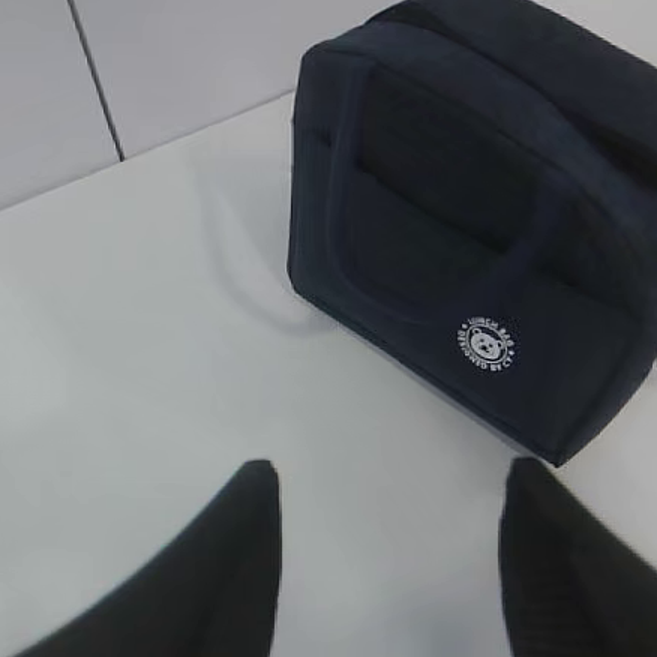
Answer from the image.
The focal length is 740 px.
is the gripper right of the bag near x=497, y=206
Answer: no
